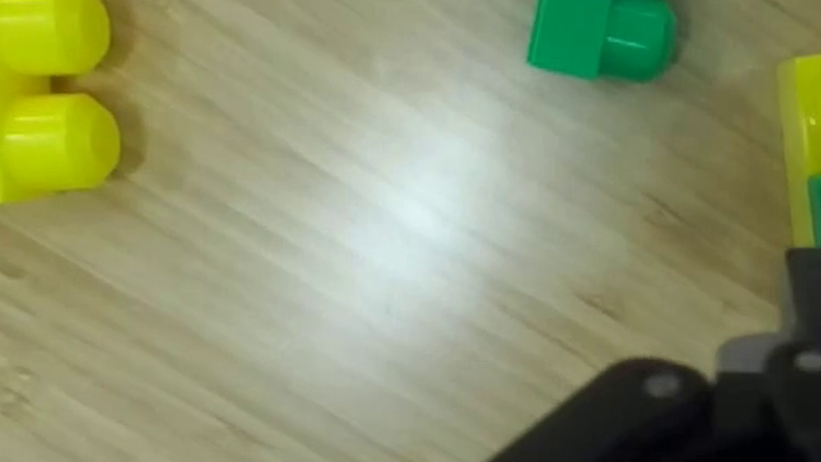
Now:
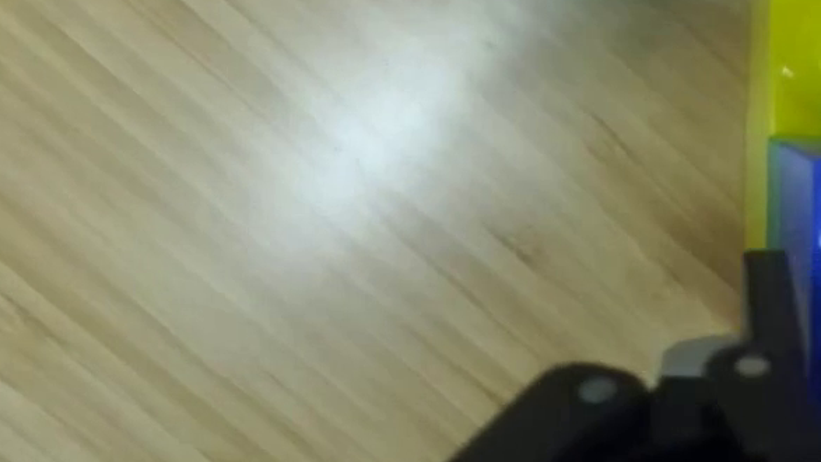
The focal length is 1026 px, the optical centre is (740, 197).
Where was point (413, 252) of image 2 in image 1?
[521, 324]
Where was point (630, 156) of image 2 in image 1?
[678, 217]
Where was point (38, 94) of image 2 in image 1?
[218, 257]
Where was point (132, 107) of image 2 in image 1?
[290, 253]
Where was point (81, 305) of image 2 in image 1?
[276, 414]
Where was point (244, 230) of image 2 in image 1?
[390, 332]
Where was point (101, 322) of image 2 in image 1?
[293, 425]
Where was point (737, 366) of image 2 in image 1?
on the gripper
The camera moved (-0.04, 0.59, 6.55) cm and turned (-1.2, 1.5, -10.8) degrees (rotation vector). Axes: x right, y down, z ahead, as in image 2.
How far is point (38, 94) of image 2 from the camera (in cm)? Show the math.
Match in image 1: (218, 257)
Lens distortion: small
With the camera's turn undone = (218, 257) rotated by (1.2, -1.5, 10.8) degrees = (184, 134)
Parallax in x = 184 − 38 = 146 px
Pixels from centre = 184 − 740 = -556 px
Depth = (focal length × move right − pixels from centre × move ahead) / parallax = (1026 × (-0.04) − (-556) × 6.55) / 146 = (-41.04 − (-3641.8)) / 146 = 3600.76 / 146 = 24.7 cm
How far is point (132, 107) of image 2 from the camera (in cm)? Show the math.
Match in image 1: (290, 253)
Lens distortion: small
With the camera's turn undone = (290, 253) rotated by (1.2, -1.5, 10.8) degrees = (257, 143)
Parallax in x = 257 − 132 = 125 px
Pixels from centre = 257 − 740 = -483 px
Depth = (focal length × move right − pixels from centre × move ahead) / parallax = (1026 × (-0.04) − (-483) × 6.55) / 125 = (-41.04 − (-3163.65)) / 125 = 3122.61 / 125 = 25.0 cm
